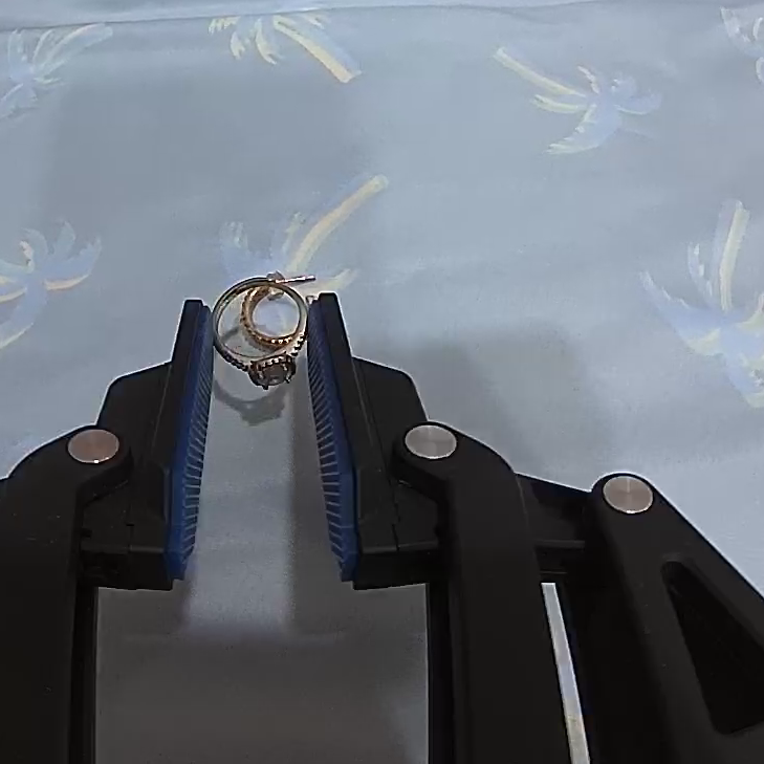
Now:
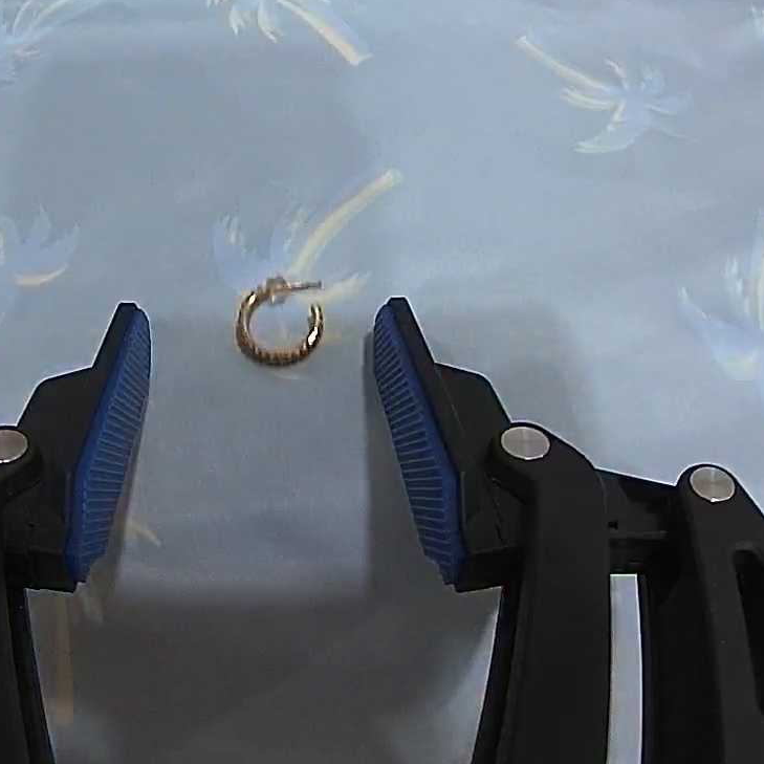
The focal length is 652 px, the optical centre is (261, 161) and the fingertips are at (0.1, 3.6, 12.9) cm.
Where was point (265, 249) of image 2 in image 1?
[266, 250]
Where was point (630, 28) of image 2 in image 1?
[603, 36]
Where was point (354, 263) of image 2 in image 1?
[345, 260]
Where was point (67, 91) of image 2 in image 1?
[84, 115]
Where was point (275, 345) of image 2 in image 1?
[275, 333]
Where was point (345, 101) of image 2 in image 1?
[337, 115]
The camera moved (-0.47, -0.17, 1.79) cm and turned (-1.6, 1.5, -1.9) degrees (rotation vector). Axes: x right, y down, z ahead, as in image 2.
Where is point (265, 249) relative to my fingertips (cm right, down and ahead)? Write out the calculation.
Match in image 1: (266, 250)
Lens distortion: small
With the camera's turn undone = (266, 250) rotated by (1.6, -1.5, 1.9) degrees = (246, 231)
Shift in x = 246 - 265 = -19 px
Pixels from centre = 246 - 261 = -15 px
Depth = (focal length * move right - pixels from centre * move ahead) / shift = (652 * (-0.47) - (-15) * 1.79) / (-19) = (-306.44 - (-26.85)) / (-19) = -279.59 / (-19) = 14.7 cm
Right of the camera = (x - centre x) * depth / focal length = (265 - 261) * 14.7 / 652 = 0.1 cm
Down from the camera = (y - centre y) * depth / focal length = (249 - 161) * 14.7 / 652 = 2.0 cm
Offset = (right, down, depth) - fingertips = (0.1, 2.0, 14.7) - (0.1, 3.6, 12.9) = (0.0, -1.6, 1.8) cm
Between the fingers? no
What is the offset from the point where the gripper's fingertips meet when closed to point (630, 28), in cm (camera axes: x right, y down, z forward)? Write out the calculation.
Match in image 1: (603, 36)
Lens distortion: too large to triangulate
Depth ≈ 17.1 cm
Right of the camera ≈ 11.1 cm
Down from the camera ≈ -4.0 cm
Offset = (right, down, depth) - fingertips = (11.1, -4.0, 17.1) - (0.1, 3.6, 12.9) = (11.0, -7.6, 4.2) cm
Between the fingers? no
